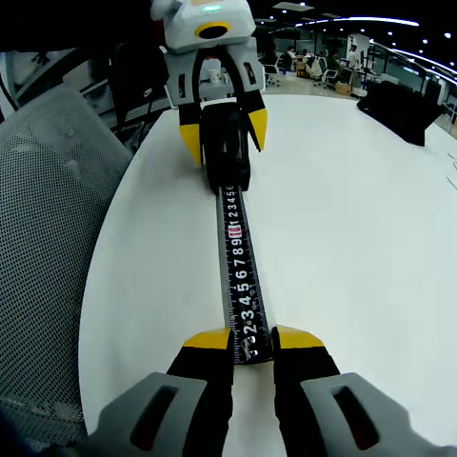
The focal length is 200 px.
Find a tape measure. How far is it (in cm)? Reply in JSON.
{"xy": [247, 319], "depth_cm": 12.2}
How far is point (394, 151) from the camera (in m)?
0.287
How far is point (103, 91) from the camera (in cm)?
77.7
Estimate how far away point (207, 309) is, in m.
0.137
